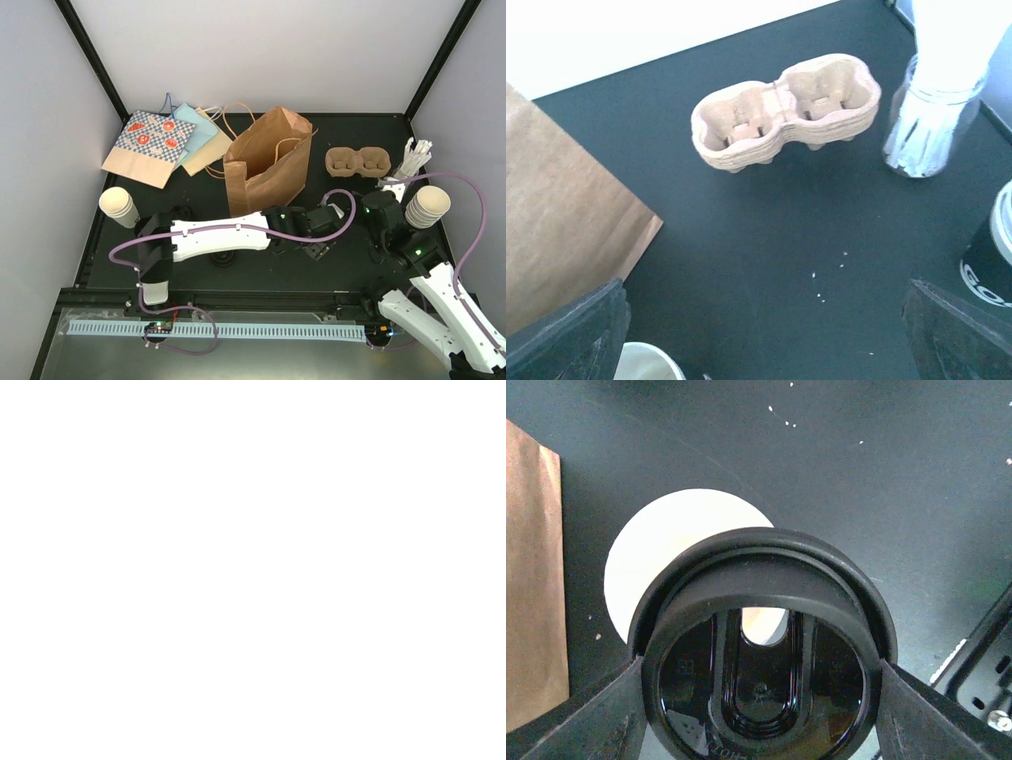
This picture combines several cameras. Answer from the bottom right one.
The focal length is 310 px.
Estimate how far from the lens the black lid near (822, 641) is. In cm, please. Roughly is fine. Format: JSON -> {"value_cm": 8}
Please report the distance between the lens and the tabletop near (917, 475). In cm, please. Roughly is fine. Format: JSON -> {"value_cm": 26}
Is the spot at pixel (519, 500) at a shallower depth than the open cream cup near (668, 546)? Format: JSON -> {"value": false}
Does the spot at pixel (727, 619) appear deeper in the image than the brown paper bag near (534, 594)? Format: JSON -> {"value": false}
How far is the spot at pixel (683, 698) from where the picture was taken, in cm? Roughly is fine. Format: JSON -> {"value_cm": 9}
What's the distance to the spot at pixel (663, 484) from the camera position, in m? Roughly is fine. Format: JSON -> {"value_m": 0.27}
